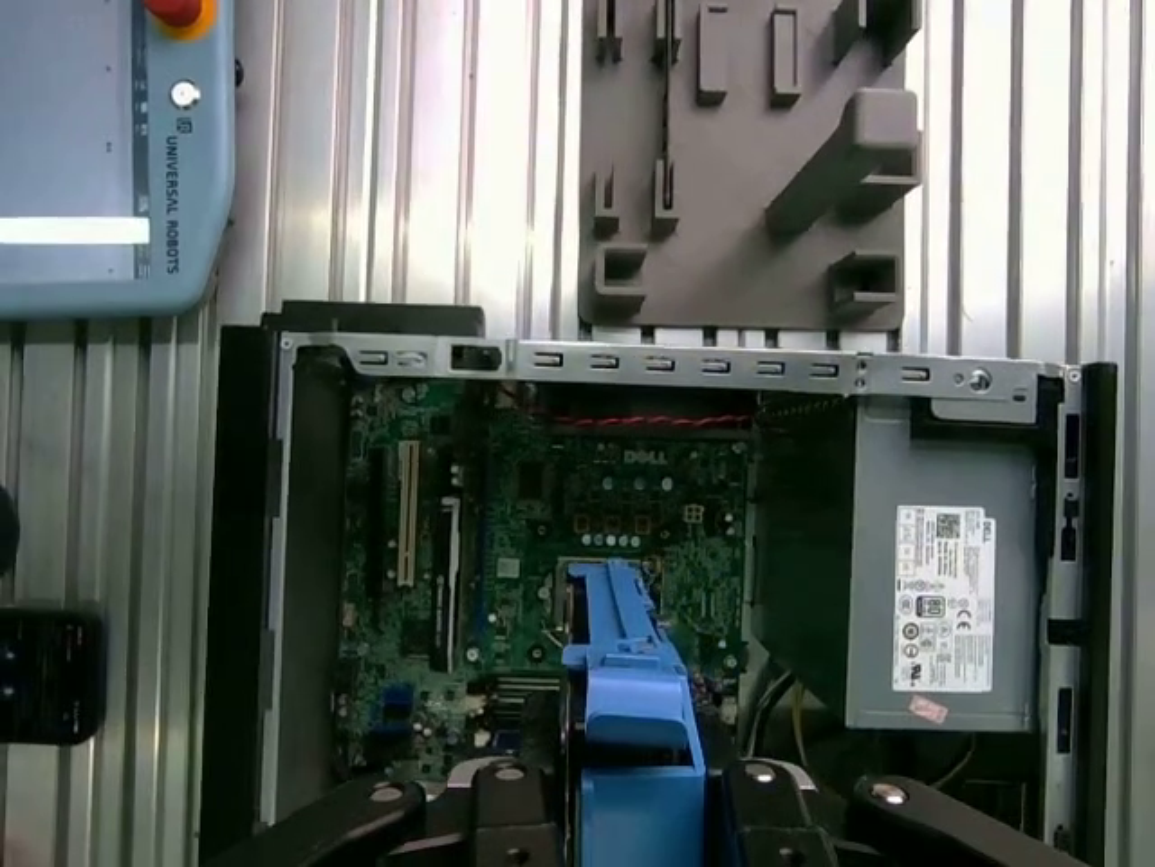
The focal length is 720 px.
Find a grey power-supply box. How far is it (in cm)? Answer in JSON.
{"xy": [948, 578], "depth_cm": 29.8}
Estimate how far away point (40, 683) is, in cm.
42.9
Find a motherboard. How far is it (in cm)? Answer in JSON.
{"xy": [578, 524], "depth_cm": 43.0}
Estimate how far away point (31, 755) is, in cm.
44.3
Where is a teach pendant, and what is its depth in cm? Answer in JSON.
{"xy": [109, 147], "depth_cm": 41.6}
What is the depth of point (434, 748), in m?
0.429
